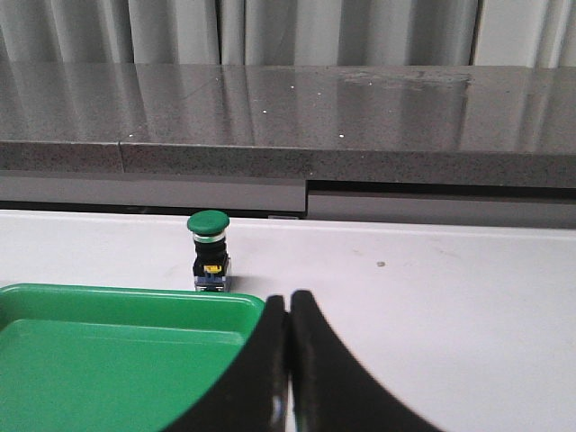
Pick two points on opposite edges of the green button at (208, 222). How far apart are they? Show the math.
Physical span ≈ 3.7 cm
Opposite edges: (187, 222), (229, 222)
Span in the image = 229 − 187 = 42 px
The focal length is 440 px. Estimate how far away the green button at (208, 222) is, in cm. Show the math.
Depth = focal length × physical span / span in the image = 440 × 3.7 / 42 = 38.8 cm
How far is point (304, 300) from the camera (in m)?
0.108
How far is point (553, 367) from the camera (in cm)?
34.2
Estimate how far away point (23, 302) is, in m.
0.391
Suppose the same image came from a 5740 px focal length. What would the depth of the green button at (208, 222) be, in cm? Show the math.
Depth = focal length × physical span / span in the image = 5740 × 3.7 / 42 = 505.7 cm
